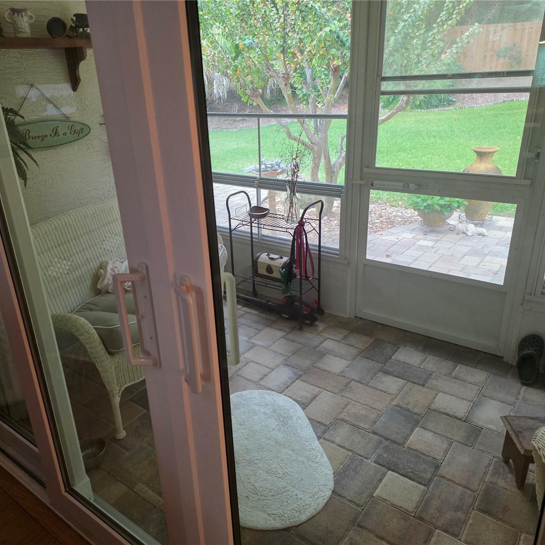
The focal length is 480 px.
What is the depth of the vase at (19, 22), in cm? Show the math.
Opposite edges: (5, 18), (35, 18)
Real size ~ 14.9 cm
Apparent size = 35 - 5 = 30 px
Distance from the camera = focal length * real size / apparent size = 480 * 14.9 / 30 = 238.4 cm
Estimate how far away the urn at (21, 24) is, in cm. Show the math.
Opposite edges: (5, 18), (35, 18)
Real size ~ 14.9 cm
Apparent size = 35 - 5 = 30 px
Distance from the camera = focal length * real size / apparent size = 480 * 14.9 / 30 = 238.4 cm
